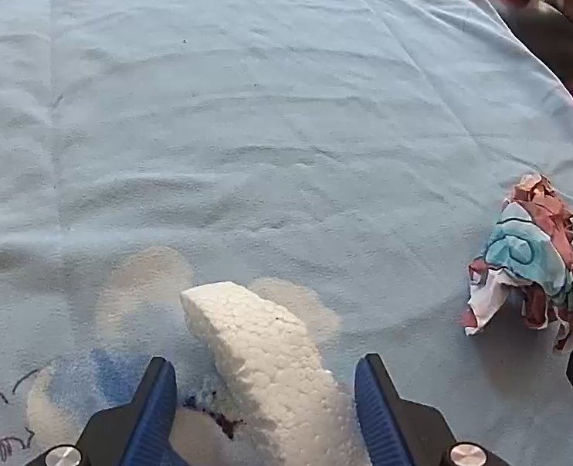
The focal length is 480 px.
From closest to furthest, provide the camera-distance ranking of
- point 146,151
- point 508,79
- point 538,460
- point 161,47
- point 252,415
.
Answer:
point 252,415 < point 538,460 < point 146,151 < point 161,47 < point 508,79

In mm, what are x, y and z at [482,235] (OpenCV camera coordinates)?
(84, 1, 193)

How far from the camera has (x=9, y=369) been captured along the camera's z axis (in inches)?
4.57

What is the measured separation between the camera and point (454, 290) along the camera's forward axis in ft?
0.561

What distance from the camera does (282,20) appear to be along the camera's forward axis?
262mm

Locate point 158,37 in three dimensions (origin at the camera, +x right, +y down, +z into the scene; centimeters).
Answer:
(-6.5, -10.2, 22.7)

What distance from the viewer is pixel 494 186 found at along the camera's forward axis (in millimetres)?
215

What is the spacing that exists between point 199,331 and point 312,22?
8.41 inches

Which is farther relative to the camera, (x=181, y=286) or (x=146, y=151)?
(x=146, y=151)

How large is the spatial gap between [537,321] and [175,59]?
196 millimetres

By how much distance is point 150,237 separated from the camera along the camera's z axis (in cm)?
15.5

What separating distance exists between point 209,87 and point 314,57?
0.067m

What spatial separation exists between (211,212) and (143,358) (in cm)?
6.0

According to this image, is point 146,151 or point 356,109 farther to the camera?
point 356,109

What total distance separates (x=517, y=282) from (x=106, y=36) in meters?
0.219

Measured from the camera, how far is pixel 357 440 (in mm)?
112

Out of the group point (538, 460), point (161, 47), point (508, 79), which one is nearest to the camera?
point (538, 460)

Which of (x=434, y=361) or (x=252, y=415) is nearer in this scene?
(x=252, y=415)

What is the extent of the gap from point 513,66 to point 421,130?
134 mm

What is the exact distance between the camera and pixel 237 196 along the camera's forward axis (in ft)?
0.572

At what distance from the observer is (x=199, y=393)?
0.418 feet

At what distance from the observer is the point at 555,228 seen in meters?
0.159

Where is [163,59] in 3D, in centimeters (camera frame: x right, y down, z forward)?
(-5.9, -8.4, 21.6)
